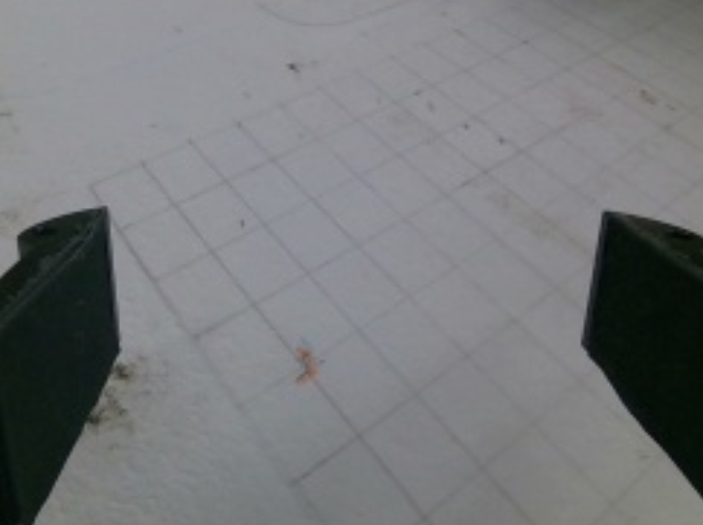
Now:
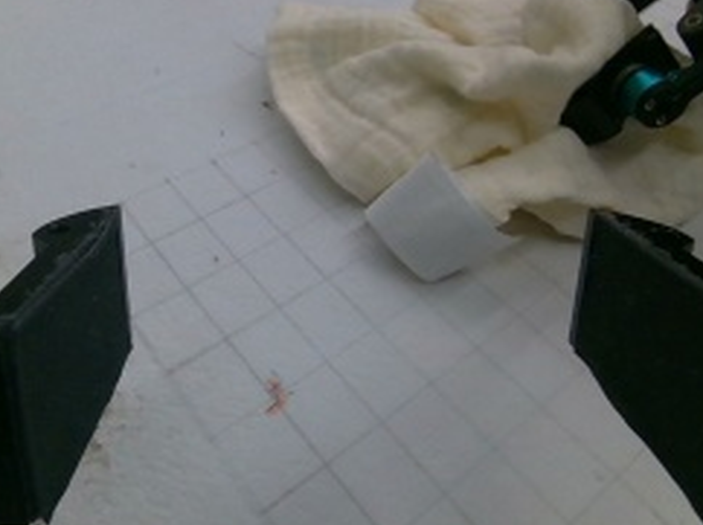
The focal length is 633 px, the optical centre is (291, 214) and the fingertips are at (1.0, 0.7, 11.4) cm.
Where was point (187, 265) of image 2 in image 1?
[212, 228]
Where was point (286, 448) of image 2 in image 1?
[317, 418]
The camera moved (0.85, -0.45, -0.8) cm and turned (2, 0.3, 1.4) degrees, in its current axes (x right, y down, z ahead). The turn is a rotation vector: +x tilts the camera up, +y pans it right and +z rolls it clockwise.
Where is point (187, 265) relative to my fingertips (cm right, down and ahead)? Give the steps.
In image 1: (212, 228)
Lens distortion: small
With the camera's turn undone = (212, 228) rotated by (-2, -0.3, -1.4) degrees = (209, 252)
Parallax in x = 209 - 187 = 22 px
Pixels from centre = 209 - 291 = -82 px
Depth = (focal length * move right - pixels from centre * move ahead) / parallax = (633 * 0.85 - (-82) * (-0.8)) / 22 = (538.05 - 65.6) / 22 = 472.45 / 22 = 21.5 cm
Right of the camera = (x - centre x) * depth / focal length = (187 - 291) * 21.5 / 633 = -3.5 cm
Down from the camera = (y - centre y) * depth / focal length = (265 - 214) * 21.5 / 633 = 1.7 cm
From the fingertips = (right, down, depth) - fingertips = (-3.5, 1.7, 21.5) - (1.0, 0.7, 11.4) = (-4.5, 1.0, 10.1) cm
If I closed now, would that point be between the fingertips? no
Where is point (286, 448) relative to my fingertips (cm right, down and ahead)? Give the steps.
In image 1: (317, 418)
Lens distortion: small
With the camera's turn undone = (317, 418) rotated by (-2, -0.3, -1.4) degrees = (319, 442)
Parallax in x = 319 - 286 = 33 px
Pixels from centre = 319 - 291 = 28 px
Depth = (focal length * move right - pixels from centre * move ahead) / parallax = (633 * 0.85 - 28 * (-0.8)) / 33 = (538.05 - (-22.4)) / 33 = 560.45 / 33 = 17.0 cm
Right of the camera = (x - centre x) * depth / focal length = (286 - 291) * 17.0 / 633 = -0.1 cm
Down from the camera = (y - centre y) * depth / focal length = (448 - 214) * 17.0 / 633 = 6.3 cm
From the fingertips = (right, down, depth) - fingertips = (-0.1, 6.3, 17.0) - (1.0, 0.7, 11.4) = (-1.1, 5.6, 5.6) cm
If I closed now, would that point be between the fingertips? no
